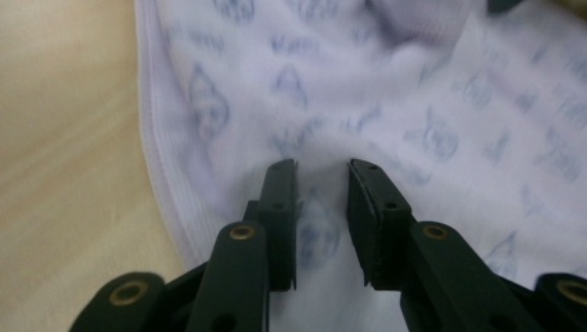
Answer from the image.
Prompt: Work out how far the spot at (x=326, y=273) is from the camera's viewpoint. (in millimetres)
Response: 92 mm

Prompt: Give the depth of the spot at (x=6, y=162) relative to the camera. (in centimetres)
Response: 9.7 cm

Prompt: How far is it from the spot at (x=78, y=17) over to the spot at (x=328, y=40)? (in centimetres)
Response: 11.1 cm

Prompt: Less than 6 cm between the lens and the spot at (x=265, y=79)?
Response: No

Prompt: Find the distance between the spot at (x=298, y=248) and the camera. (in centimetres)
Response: 9.4 cm

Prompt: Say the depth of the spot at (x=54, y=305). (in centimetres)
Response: 8.4 cm

